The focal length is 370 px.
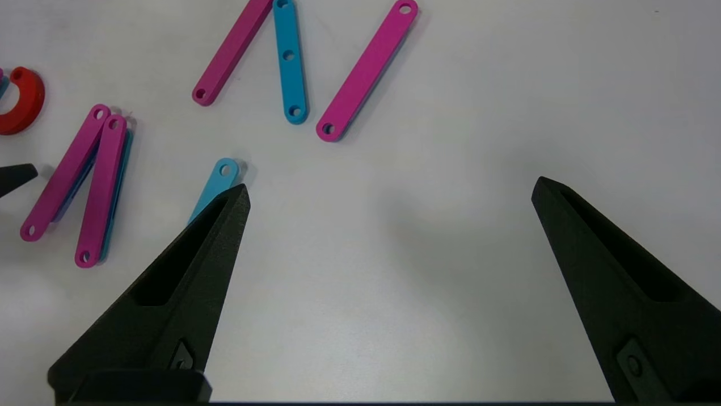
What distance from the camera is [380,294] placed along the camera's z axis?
0.842 ft

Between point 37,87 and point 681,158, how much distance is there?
530 millimetres

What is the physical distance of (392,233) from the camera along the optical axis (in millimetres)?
264

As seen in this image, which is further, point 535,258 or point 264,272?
point 264,272

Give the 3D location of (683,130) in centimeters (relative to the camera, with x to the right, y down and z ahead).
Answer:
(21.8, -4.9, 24.6)

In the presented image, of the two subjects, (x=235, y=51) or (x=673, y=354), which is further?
(x=235, y=51)

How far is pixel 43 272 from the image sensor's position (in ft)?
1.014

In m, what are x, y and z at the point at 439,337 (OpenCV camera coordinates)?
(0.052, 0.089, 0.244)

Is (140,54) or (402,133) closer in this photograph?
(402,133)

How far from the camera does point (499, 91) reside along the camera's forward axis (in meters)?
0.273

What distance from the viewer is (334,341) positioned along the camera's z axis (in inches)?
10.05

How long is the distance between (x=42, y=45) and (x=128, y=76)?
110mm

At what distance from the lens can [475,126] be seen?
0.271 metres

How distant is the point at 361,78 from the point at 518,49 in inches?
4.76

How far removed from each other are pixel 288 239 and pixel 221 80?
147 millimetres

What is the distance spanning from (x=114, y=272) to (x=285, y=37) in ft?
0.776

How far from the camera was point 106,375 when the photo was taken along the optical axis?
0.060 metres

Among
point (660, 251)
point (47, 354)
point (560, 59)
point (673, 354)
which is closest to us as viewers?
point (673, 354)

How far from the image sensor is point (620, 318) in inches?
3.15

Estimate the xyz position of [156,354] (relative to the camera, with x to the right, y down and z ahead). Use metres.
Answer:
(-0.037, 0.028, 0.067)

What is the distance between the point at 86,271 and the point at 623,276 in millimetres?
363

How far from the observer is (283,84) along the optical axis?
0.976ft

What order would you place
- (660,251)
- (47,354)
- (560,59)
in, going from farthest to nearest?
(47,354)
(560,59)
(660,251)
